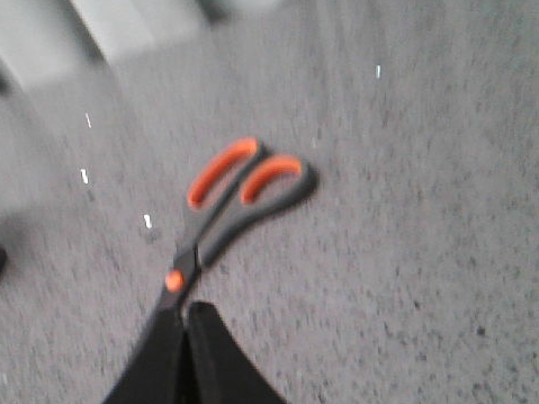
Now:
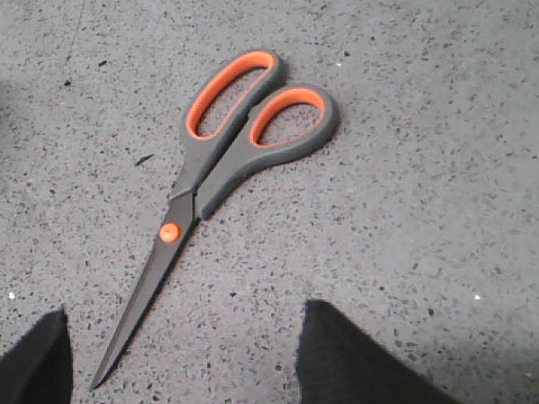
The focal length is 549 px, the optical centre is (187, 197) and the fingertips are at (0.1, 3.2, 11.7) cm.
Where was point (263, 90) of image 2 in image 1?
[250, 166]
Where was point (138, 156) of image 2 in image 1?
[149, 235]
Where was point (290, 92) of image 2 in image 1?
[272, 163]
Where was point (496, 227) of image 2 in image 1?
[466, 229]
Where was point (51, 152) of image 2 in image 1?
[74, 245]
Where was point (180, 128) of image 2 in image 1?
[183, 208]
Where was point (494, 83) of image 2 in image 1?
[445, 131]
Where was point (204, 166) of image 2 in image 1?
[202, 227]
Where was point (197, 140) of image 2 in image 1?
[197, 212]
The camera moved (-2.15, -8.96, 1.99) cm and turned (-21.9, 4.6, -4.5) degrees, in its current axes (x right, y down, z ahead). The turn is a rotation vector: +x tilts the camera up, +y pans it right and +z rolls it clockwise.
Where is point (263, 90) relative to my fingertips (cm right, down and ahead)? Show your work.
Match in image 1: (250, 166)
Lens distortion: small
With the camera's turn undone = (250, 166) rotated by (21.9, -4.6, 4.5) degrees = (221, -55)
Parallax in y = -55 - 90 = -145 px
Pixels from centre = -55 - 197 = -252 px
Depth = (focal length * move down - pixels from centre * move ahead) / parallax = (549 * (-8.96) - (-252) * 1.99) / (-145) = (-4919.04 - (-501.48)) / (-145) = -4417.56 / (-145) = 30.5 cm
Right of the camera = (x - centre x) * depth / focal length = (263 - 187) * 30.5 / 549 = 4.2 cm
Down from the camera = (y - centre y) * depth / focal length = (90 - 197) * 30.5 / 549 = -5.9 cm
From the fingertips = (right, down, depth) - fingertips = (4.2, -5.9, 30.5) - (0.1, 3.2, 11.7) = (4.1, -9.1, 18.8) cm
If I closed now, would that point be between the fingertips? no
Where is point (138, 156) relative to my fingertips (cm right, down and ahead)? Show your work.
Match in image 1: (149, 235)
Lens distortion: small
With the camera's turn undone = (149, 235) rotated by (21.9, -4.6, 4.5) degrees = (106, 13)
Parallax in y = 13 - 156 = -143 px
Pixels from centre = 13 - 197 = -184 px
Depth = (focal length * move down - pixels from centre * move ahead) / parallax = (549 * (-8.96) - (-184) * 1.99) / (-143) = (-4919.04 - (-366.16)) / (-143) = -4552.88 / (-143) = 31.8 cm
Right of the camera = (x - centre x) * depth / focal length = (138 - 187) * 31.8 / 549 = -2.8 cm
Down from the camera = (y - centre y) * depth / focal length = (156 - 197) * 31.8 / 549 = -2.4 cm
From the fingertips = (right, down, depth) - fingertips = (-2.8, -2.4, 31.8) - (0.1, 3.2, 11.7) = (-2.9, -5.6, 20.1) cm
If I closed now, would that point be between the fingertips? no
